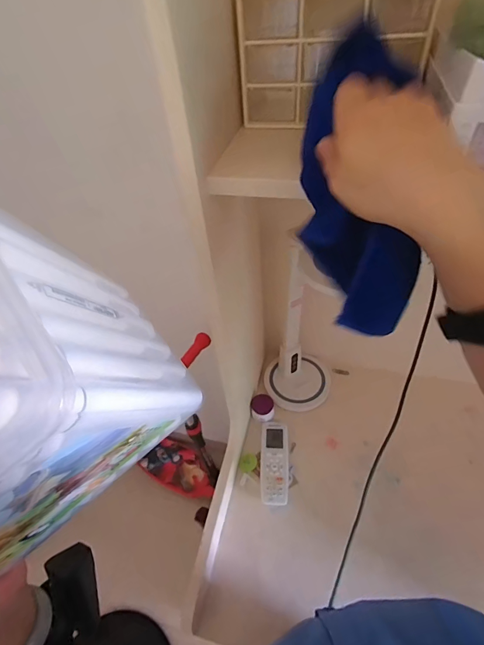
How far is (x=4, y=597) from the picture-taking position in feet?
0.73

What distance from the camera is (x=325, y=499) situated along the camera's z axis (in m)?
0.62

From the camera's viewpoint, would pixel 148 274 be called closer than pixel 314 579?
No

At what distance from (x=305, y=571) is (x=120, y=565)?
81.8 centimetres

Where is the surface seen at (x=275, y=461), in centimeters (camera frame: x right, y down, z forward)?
(6.1, 25.9, 65.6)

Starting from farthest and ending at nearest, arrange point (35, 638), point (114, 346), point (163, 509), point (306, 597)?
point (163, 509), point (306, 597), point (35, 638), point (114, 346)

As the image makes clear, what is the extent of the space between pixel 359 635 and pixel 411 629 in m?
0.04

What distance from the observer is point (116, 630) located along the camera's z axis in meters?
1.19

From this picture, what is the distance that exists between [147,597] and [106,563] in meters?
0.17

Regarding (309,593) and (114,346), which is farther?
(309,593)

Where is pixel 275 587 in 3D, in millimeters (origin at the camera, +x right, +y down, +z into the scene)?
(52, 408, 542)

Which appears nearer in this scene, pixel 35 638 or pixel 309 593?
pixel 35 638

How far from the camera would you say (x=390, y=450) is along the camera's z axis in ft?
2.31

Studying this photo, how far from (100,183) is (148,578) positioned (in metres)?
1.17

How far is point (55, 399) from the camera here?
0.334 ft

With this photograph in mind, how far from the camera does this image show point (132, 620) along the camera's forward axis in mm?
1214

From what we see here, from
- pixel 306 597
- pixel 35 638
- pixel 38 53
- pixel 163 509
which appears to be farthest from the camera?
pixel 163 509

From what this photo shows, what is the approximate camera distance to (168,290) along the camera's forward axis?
31.98 inches

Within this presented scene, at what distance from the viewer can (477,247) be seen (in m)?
0.20

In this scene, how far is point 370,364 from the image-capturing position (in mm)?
789

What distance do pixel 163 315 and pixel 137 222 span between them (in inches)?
8.36

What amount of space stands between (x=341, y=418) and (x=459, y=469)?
0.23 metres

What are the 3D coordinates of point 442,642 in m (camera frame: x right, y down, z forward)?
(0.132, 0.211, 0.233)
